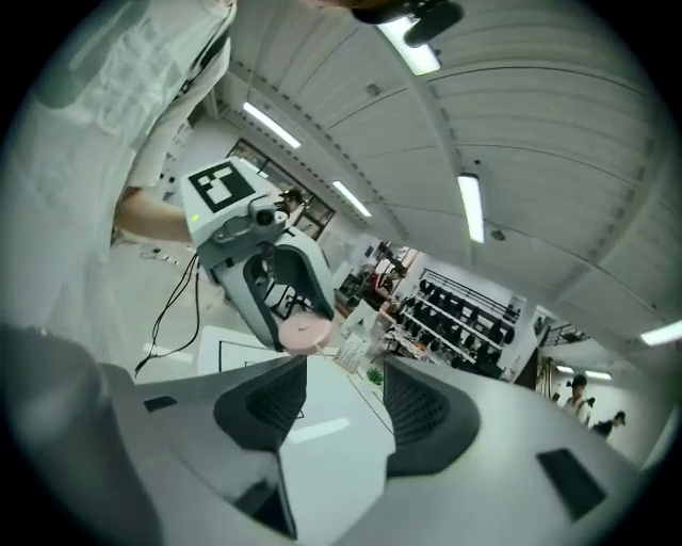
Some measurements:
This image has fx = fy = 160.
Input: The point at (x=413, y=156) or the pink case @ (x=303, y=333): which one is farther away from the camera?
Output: The point at (x=413, y=156)
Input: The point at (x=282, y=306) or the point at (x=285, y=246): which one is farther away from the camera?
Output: The point at (x=282, y=306)
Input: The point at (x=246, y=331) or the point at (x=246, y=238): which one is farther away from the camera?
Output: The point at (x=246, y=331)
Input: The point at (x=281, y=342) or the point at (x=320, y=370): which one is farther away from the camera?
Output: The point at (x=320, y=370)
